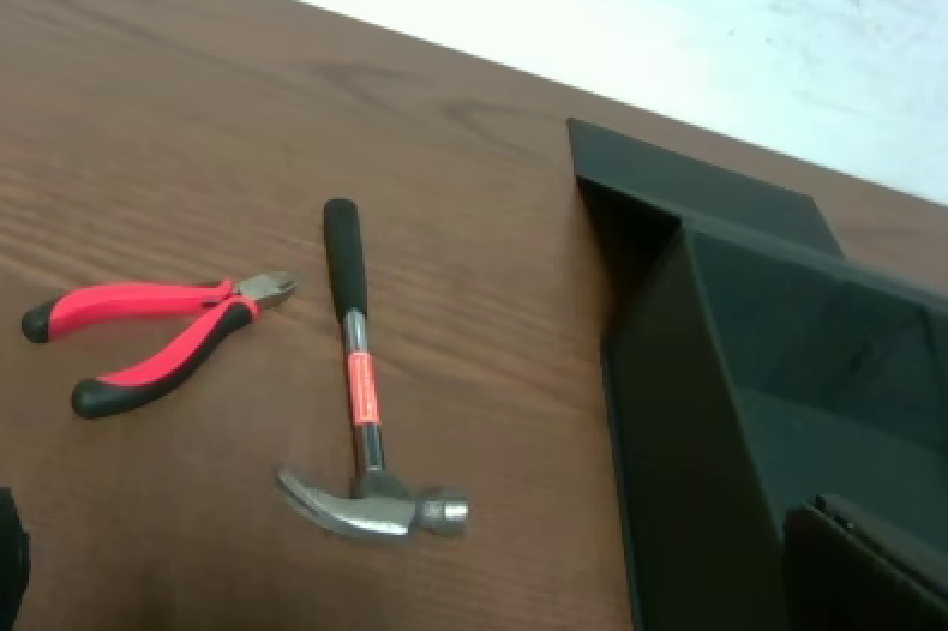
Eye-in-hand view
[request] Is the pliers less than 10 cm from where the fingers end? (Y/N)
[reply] N
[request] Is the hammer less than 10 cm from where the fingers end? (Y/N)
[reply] N
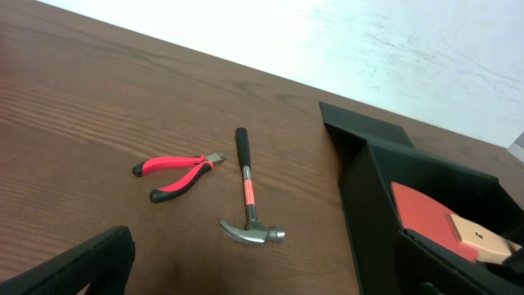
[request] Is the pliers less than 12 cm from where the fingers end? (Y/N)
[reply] N
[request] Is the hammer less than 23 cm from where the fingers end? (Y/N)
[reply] Y
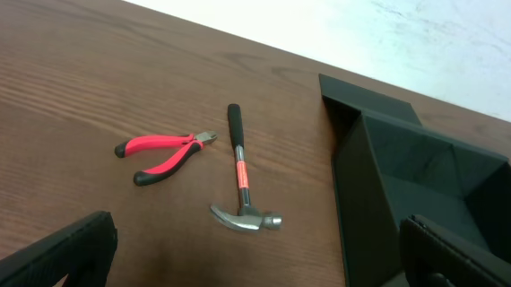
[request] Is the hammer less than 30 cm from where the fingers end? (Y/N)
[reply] Y
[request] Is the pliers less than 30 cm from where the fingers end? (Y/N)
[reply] Y
